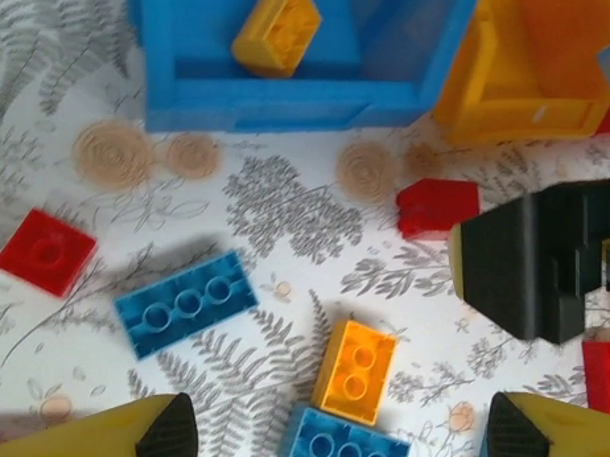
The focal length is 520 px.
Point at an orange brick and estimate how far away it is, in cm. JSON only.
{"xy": [354, 369], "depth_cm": 27.8}
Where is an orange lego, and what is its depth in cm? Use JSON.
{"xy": [277, 27], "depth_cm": 28.8}
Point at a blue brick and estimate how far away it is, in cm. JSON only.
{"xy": [343, 451], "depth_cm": 26.8}
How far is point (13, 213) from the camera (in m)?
0.252
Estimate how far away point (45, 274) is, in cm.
23.2
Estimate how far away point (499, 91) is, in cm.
37.4
